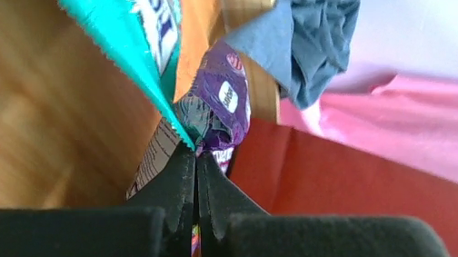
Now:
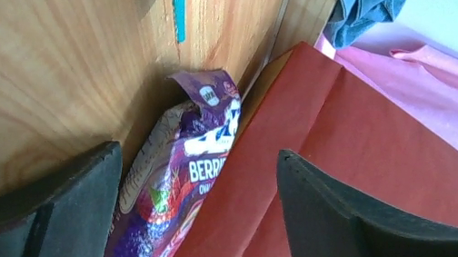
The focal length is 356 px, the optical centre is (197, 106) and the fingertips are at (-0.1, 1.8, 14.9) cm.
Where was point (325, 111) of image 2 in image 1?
[286, 171]
